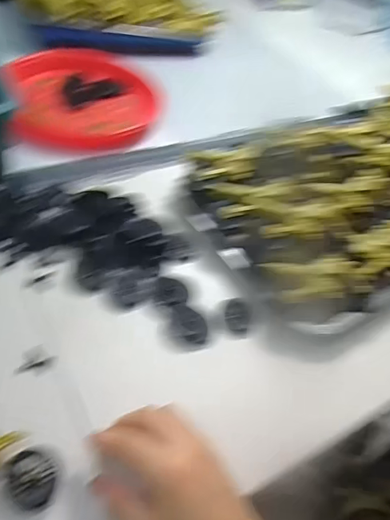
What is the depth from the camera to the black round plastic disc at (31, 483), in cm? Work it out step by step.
Edge pixels: (31, 448), (31, 511)
Physical span across the line of sight: about 4.4 cm
Span in the image = 511 - 448 = 63 px
Focal length: about 430 px
Distance = focal length * physical span / span in the image = 430 * 4.4 / 63 = 30.0 cm
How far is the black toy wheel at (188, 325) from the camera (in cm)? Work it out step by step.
Edge pixels: (187, 305), (187, 343)
Physical span across the line of sight: about 3.6 cm
Span in the image = 343 - 305 = 38 px
Distance = focal length * physical span / span in the image = 430 * 3.6 / 38 = 40.7 cm
